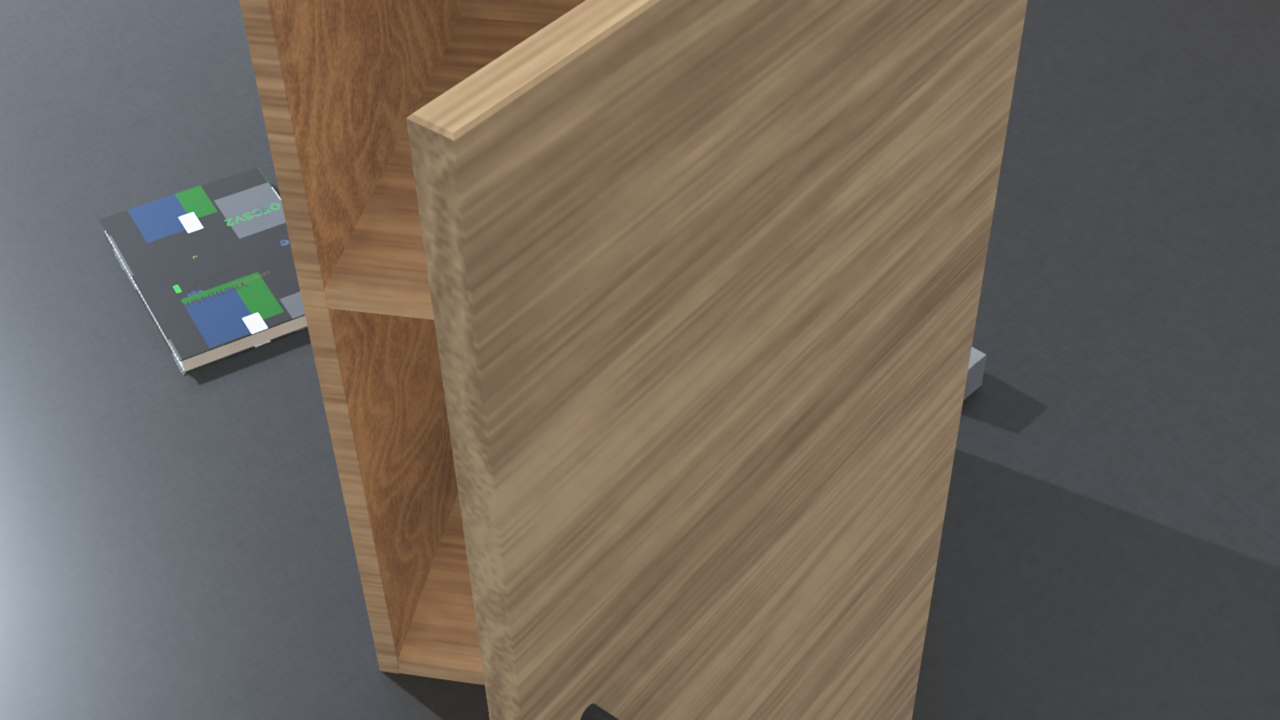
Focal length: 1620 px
Please tell me the depth of the book at pixel (212,268) as seen from the camera. Measure in cm. No need to be exact. Digits only.
118
Is the surface at (1191,565) further back in the scene than the surface at (1176,86)?
no
Looking at this photo, would you say the surface at (650,193) is nearer to the camera than the surface at (183,262)?
yes
So how far away from us is the surface at (1083,402) in this picture in cm? No need to be exact. Digits only.
108
